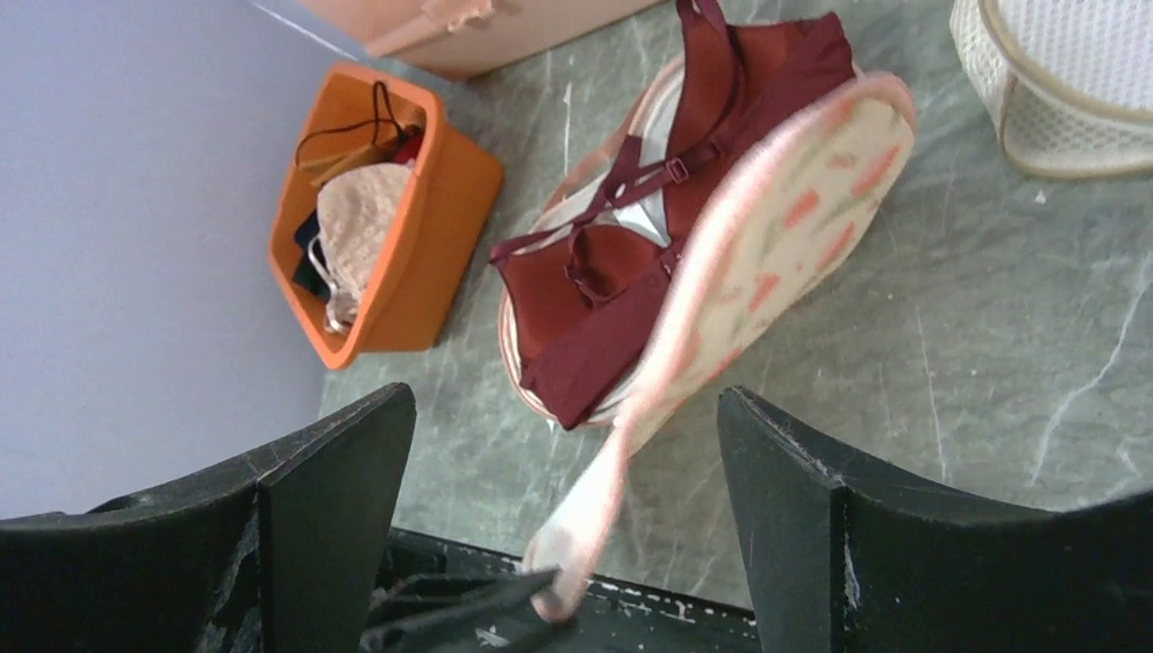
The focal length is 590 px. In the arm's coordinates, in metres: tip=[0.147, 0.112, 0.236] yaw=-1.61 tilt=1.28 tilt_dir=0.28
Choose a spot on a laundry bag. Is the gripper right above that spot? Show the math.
Laundry bag: at (1058, 53)
Going straight down, the gripper lands at: (899, 444)
Gap right in the picture ≈ 0.099 m
Gap up in the picture ≈ 0.156 m
Picture right, in the arm's axes = (cos(yaw), sin(yaw)) = (cos(-1.61), sin(-1.61)) = (-0.039, -0.999)
Picture up, in the arm's axes = (-sin(yaw), cos(yaw)) = (0.999, -0.039)
Move = gap right * picture right + gap up * picture up = 0.099 * (-0.039, -0.999) + 0.156 * (0.999, -0.039) = (0.152, -0.105) m
Target = tip + move = (0.147, 0.112) + (0.152, -0.105) = (0.299, 0.007) m
Distance to move = sqrt(0.152^2 + (-0.105)^2) = 0.185 m
Lined up (within 0.02 m)? 0.185 >= 0.02, so no
